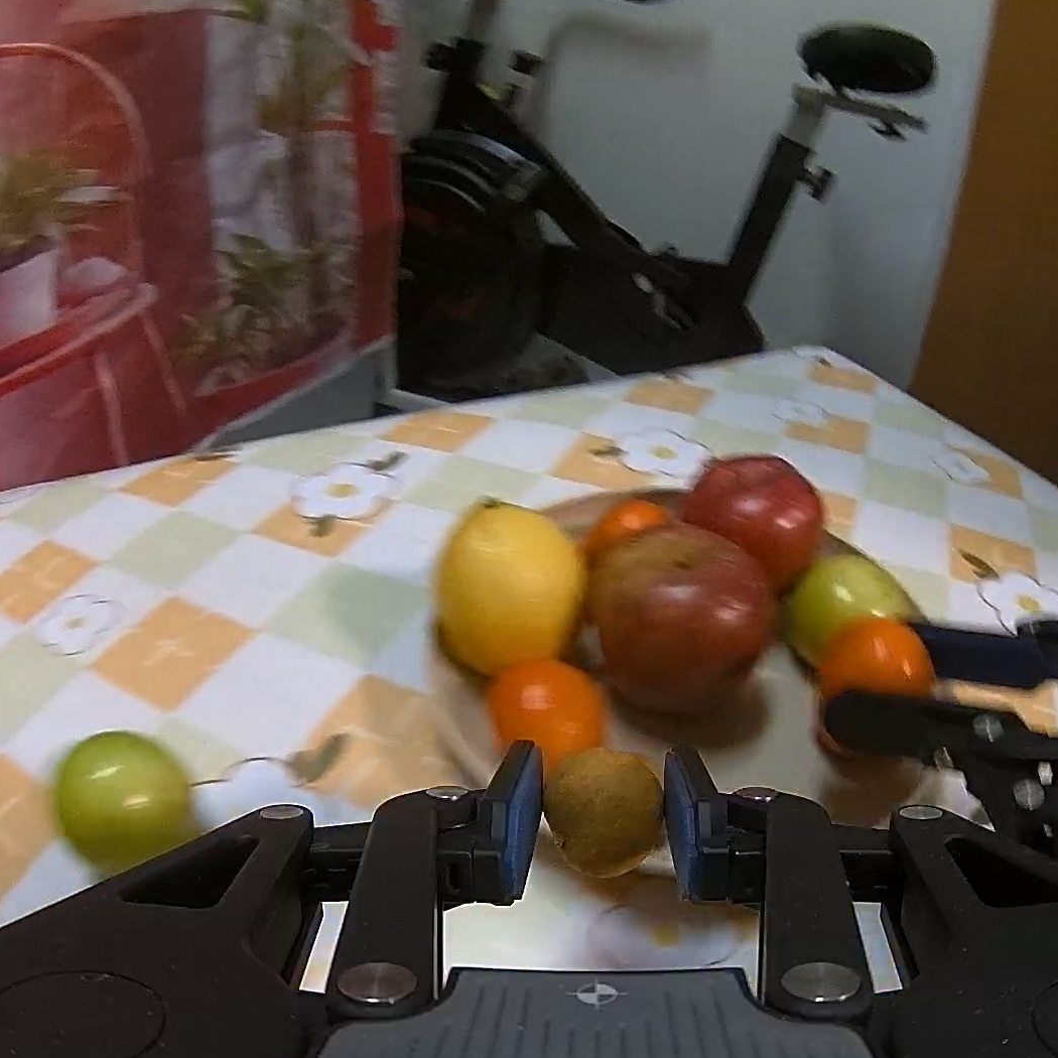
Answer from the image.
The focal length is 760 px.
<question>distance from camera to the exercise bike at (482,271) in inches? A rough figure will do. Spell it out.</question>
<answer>Forty-nine inches.</answer>
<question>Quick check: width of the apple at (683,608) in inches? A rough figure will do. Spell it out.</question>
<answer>Two inches.</answer>
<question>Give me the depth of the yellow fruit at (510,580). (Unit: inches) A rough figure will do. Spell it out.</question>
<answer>Ten inches.</answer>
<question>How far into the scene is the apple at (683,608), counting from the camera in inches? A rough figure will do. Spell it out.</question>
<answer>Nine inches.</answer>
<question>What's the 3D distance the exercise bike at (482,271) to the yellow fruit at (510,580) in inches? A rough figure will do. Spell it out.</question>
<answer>Forty-five inches.</answer>
